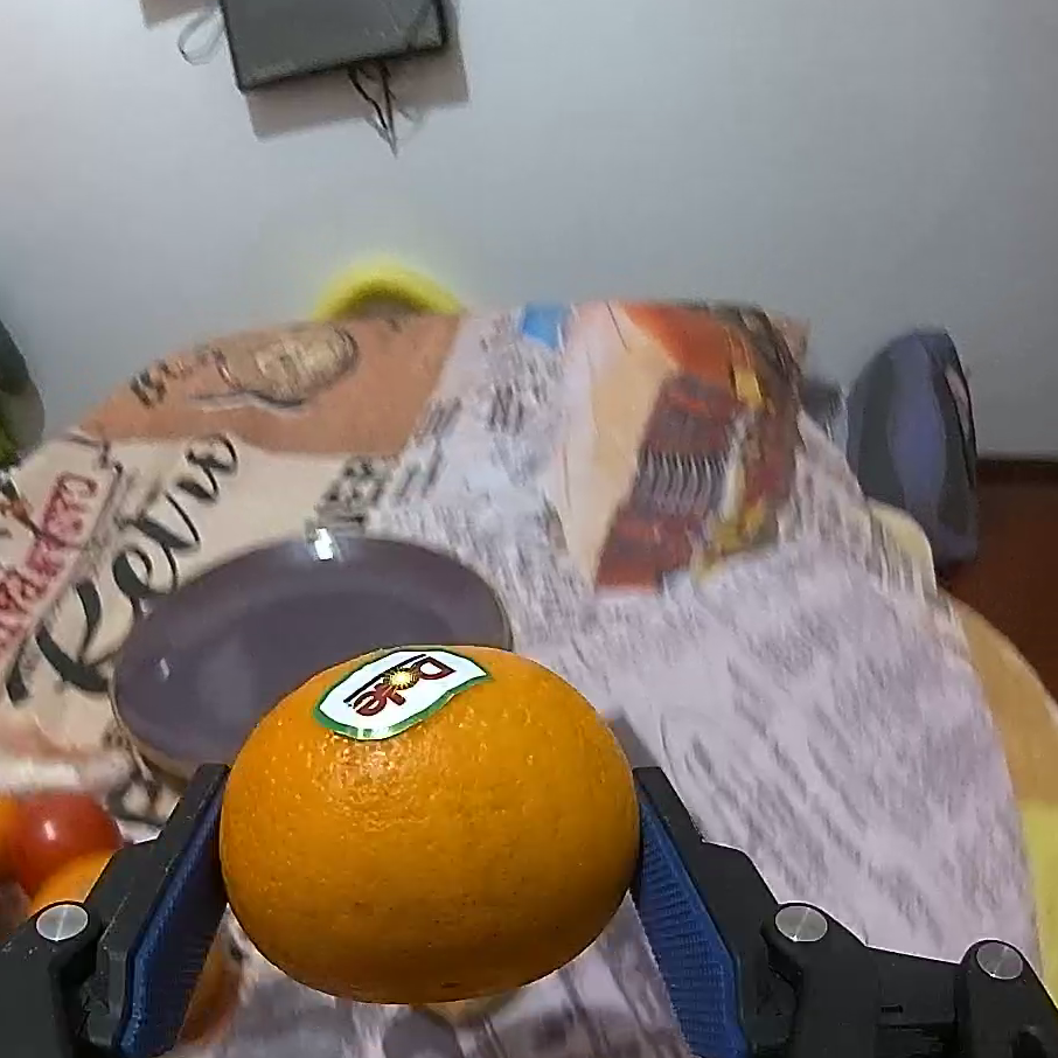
depth at the big orange near (430, 829):
81 mm
the sticker overall length:
19 mm
the dark purple plate distance from lens:
377 mm
est. distance the sticker near (397, 687) to the big orange near (430, 829):
19 mm
